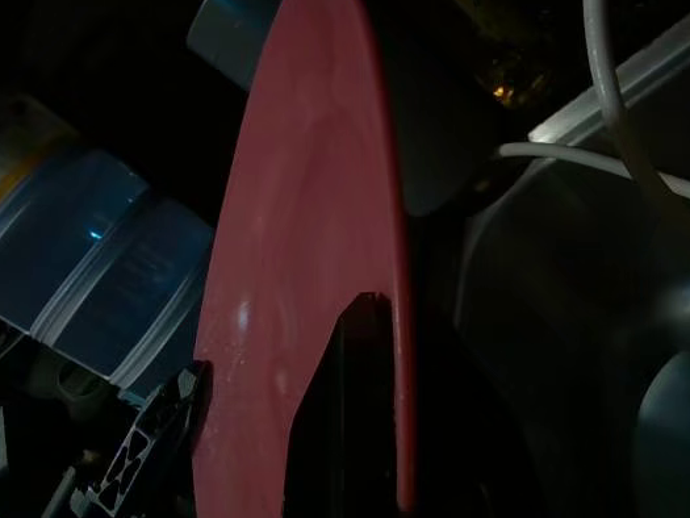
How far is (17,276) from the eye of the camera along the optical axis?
0.638 meters

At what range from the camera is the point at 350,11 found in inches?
3.76

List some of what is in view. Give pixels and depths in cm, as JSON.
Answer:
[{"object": "plate", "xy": [308, 264], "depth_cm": 16.7}]

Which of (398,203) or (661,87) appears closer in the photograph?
(398,203)

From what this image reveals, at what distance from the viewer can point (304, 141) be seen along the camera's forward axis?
0.176 meters

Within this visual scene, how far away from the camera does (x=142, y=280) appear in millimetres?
654

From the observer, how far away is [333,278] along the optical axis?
0.144 metres

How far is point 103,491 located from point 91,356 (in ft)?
1.559

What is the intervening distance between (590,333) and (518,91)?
0.211 meters

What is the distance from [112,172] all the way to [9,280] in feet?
0.576

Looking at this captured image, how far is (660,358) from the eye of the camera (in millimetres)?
440

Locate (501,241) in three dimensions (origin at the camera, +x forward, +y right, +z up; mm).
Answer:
(433, 127, 15)

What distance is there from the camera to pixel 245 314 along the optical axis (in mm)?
223

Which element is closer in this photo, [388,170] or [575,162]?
[388,170]

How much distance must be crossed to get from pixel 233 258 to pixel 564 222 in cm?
29.4

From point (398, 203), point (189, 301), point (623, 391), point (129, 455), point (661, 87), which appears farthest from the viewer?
point (189, 301)

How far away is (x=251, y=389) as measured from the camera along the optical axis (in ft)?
0.656

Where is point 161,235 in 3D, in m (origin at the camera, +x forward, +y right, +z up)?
(0.663, -0.230, 0.030)
